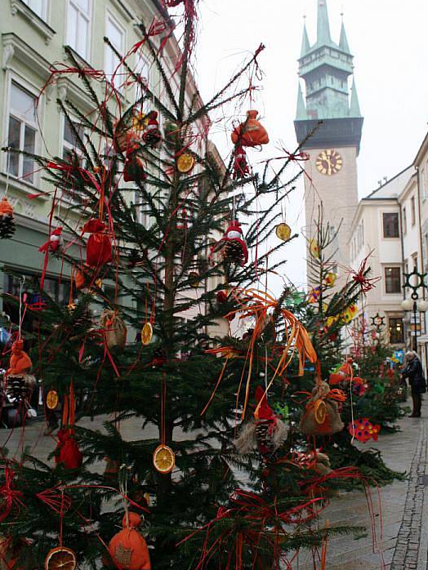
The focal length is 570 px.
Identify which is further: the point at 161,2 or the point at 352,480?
the point at 352,480

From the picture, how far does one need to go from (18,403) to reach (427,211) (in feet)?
98.9

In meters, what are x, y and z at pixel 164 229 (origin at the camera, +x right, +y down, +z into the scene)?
(-0.25, -0.28, 2.87)

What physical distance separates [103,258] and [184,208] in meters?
0.74

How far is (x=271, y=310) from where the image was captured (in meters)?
2.76

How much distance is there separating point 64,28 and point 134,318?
13639mm

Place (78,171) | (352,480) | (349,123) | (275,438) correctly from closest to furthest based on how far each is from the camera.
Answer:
(275,438), (78,171), (352,480), (349,123)

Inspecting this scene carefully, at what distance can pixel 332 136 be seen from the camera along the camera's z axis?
6649 cm

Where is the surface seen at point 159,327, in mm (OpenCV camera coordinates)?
(-265, 205, 2785)

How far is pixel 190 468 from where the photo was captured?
2812 mm

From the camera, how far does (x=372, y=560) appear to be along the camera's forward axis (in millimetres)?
3971

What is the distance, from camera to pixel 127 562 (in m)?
2.18

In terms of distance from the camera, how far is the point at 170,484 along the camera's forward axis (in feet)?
9.18

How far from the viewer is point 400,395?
10.8 meters

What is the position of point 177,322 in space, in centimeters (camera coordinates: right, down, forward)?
(-18, 18, 281)

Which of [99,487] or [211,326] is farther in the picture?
[211,326]

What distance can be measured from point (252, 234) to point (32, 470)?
5.35 ft

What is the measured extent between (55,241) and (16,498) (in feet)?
4.49

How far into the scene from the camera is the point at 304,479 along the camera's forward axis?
259 centimetres

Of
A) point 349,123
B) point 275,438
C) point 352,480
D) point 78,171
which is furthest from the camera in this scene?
point 349,123

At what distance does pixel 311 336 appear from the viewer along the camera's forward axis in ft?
10.4

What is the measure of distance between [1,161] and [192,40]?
9.81 meters

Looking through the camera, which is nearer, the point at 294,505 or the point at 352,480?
the point at 294,505
